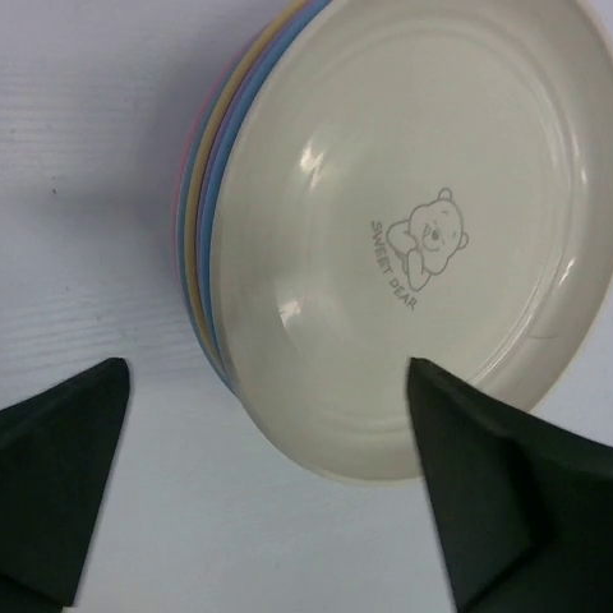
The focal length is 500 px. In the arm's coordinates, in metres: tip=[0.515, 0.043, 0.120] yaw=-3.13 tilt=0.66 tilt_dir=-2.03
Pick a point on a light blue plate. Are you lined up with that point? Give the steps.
Light blue plate: at (249, 88)
Spot straight below the gripper: (200, 284)
Offset right in the image ≈ 0.006 m
Offset up in the image ≈ 0.081 m
Image right, in the arm's axes = (cos(yaw), sin(yaw)) = (cos(-3.13), sin(-3.13)) = (-1.000, -0.012)
Image up, in the arm's axes = (-sin(yaw), cos(yaw)) = (0.012, -1.000)
Move = offset right × image right + offset up × image up = 0.006 × (-1.000, -0.012) + 0.081 × (0.012, -1.000) = (-0.005, -0.081) m
Goal = tip + move = (0.515, 0.043) + (-0.005, -0.081) = (0.510, -0.038) m
Length of the move = √((-0.005)² + (-0.081)²) = 0.081 m
Lined up (within 0.02 m)? 0.081 ≥ 0.02, so no
